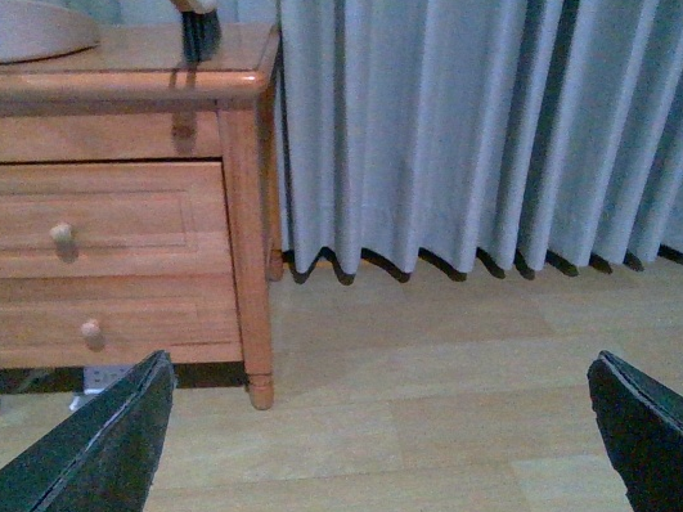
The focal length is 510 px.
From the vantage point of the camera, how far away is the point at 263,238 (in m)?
0.642

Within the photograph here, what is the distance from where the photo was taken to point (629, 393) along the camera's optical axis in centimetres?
8.8

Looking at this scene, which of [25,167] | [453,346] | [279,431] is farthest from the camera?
[453,346]

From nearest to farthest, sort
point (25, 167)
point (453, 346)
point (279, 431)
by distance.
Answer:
point (25, 167) < point (279, 431) < point (453, 346)

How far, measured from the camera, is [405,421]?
807 millimetres

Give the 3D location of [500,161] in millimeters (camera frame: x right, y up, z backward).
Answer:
(303, 180, -975)

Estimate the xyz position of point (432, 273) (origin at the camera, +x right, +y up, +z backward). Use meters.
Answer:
(0.203, -0.039, -1.145)

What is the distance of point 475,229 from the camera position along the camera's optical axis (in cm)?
101.9

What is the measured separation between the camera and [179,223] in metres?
0.613

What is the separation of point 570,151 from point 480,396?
0.504 m

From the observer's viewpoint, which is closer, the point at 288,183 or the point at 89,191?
the point at 89,191

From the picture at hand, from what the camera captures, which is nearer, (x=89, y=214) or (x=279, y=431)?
(x=89, y=214)

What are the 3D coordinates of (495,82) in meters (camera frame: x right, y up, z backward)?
(0.263, 0.295, -0.872)

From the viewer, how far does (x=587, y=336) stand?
3.198 feet

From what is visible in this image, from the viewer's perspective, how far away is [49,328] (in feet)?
2.218

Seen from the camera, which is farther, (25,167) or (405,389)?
(405,389)

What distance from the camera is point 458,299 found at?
1069mm

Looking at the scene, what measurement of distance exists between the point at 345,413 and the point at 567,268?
65.4 centimetres

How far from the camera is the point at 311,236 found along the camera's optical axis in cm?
100.9

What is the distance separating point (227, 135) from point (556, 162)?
662 mm

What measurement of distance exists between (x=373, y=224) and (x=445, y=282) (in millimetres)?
219

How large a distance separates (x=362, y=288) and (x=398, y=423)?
35.6 centimetres

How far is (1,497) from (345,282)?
1059mm
